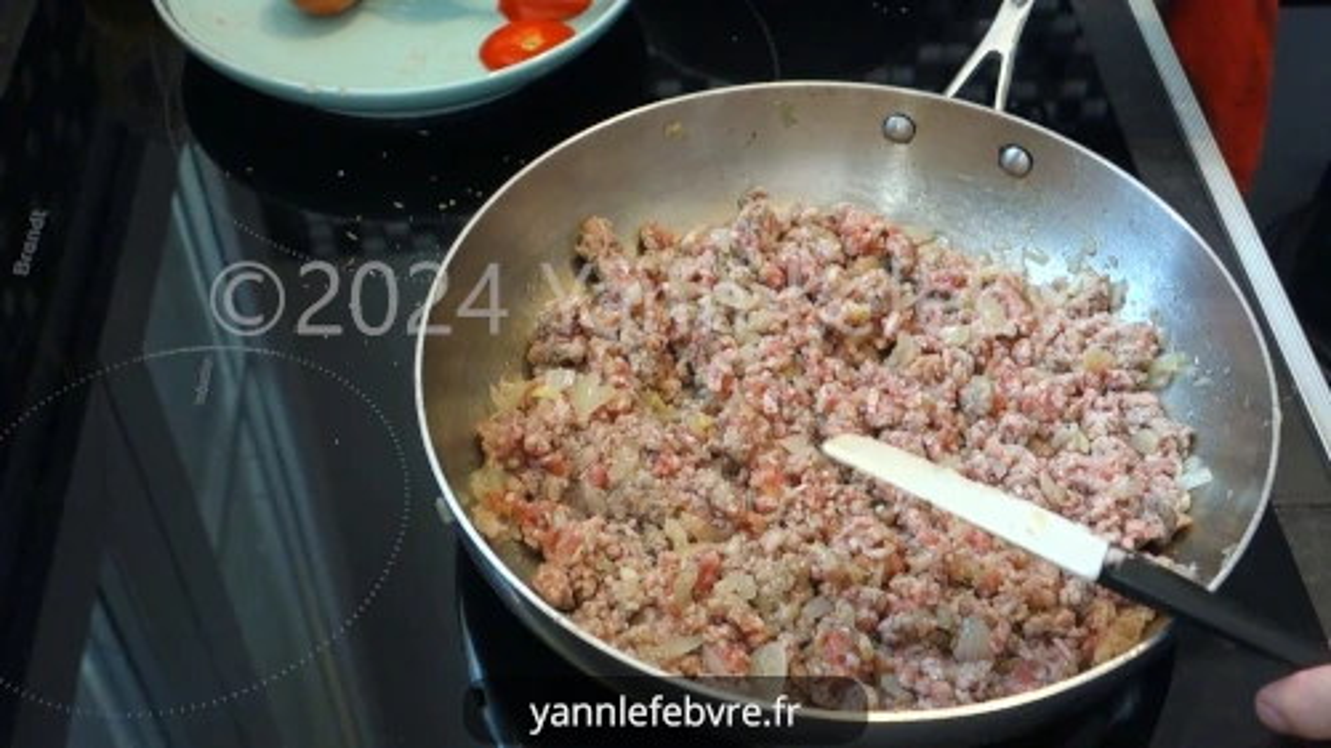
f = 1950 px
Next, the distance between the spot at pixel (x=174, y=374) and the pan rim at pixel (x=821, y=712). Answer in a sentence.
As the crow flies, the spot at pixel (x=174, y=374) to the pan rim at pixel (x=821, y=712) is 279 mm.
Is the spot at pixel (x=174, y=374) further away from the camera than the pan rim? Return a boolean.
True
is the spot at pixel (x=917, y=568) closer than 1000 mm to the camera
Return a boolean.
True
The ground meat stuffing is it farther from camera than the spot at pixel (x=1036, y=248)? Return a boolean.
False
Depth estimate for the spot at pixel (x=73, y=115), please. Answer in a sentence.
From the viewpoint of this photo, the spot at pixel (x=73, y=115) is 784 mm away.
